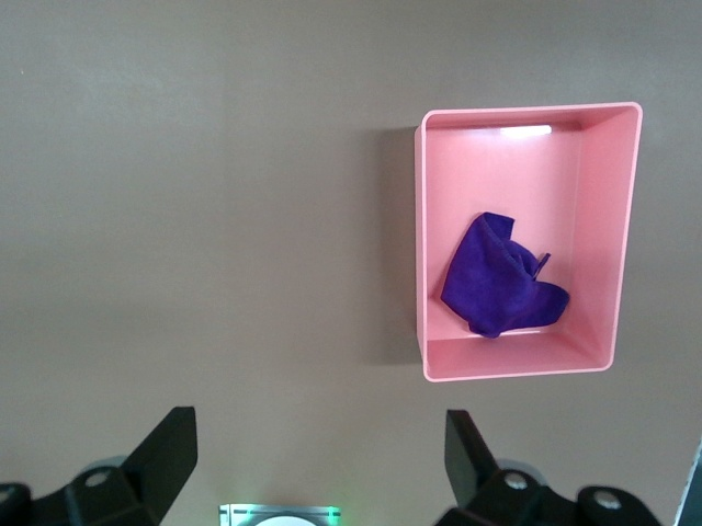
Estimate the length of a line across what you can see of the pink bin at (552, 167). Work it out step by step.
Physical size ~ 24.8 cm
Edges: (417, 243), (625, 240)
Apparent size = sqrt((625 - 417)**2 + (243 - 240)**2) = 208 px
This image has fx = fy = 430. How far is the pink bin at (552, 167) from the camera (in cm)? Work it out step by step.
Distance from the camera = focal length * physical size / apparent size = 430 * 24.8 / 208 = 51.3 cm
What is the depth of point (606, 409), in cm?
66.5
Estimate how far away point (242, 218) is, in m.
0.57
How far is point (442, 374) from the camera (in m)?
0.54
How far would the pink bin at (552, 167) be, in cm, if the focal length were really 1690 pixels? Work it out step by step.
Distance from the camera = focal length * physical size / apparent size = 1690 * 24.8 / 208 = 201.5 cm
